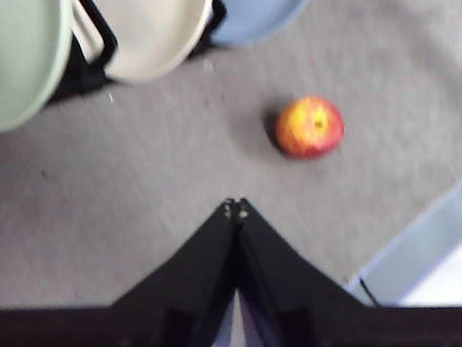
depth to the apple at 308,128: 51.5 centimeters
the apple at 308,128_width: 7.5 centimeters
